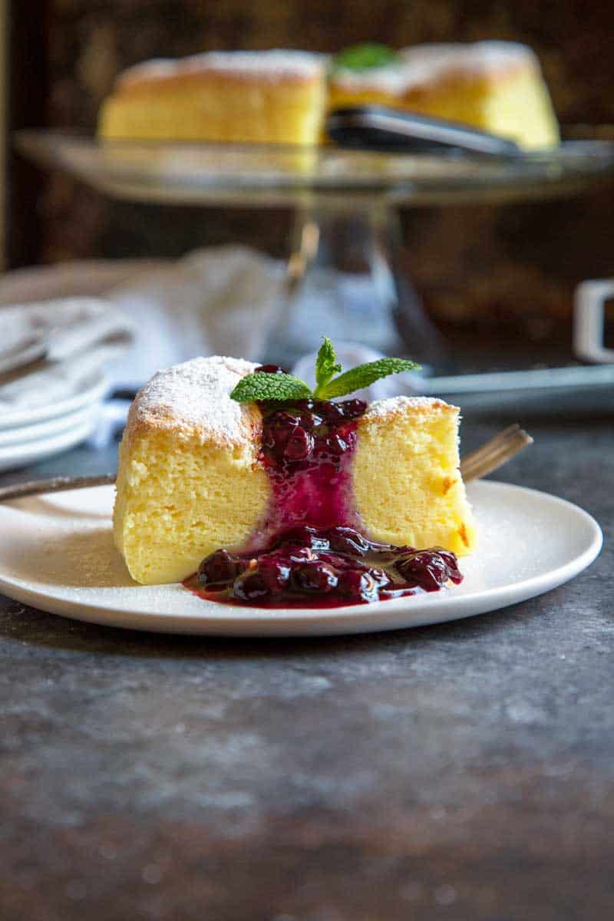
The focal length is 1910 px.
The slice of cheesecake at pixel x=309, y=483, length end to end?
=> About 4.0 inches
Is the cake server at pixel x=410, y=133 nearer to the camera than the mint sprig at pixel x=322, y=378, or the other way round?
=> The mint sprig
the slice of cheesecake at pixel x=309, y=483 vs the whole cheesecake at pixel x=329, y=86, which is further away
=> The whole cheesecake
